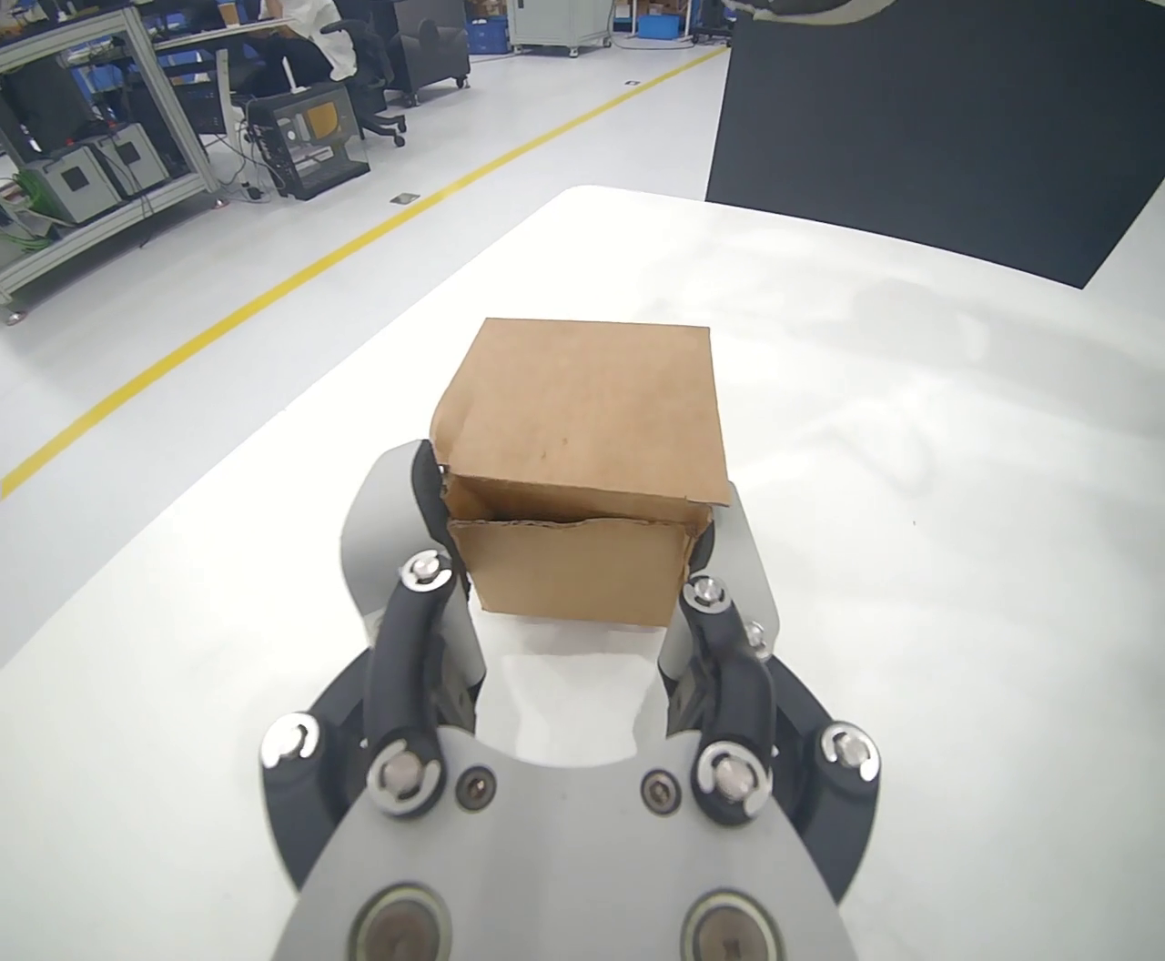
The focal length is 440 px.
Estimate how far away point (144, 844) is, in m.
0.142
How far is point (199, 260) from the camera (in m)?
1.881
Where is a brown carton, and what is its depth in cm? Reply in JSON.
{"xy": [580, 449], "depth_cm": 11.4}
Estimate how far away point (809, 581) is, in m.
0.194
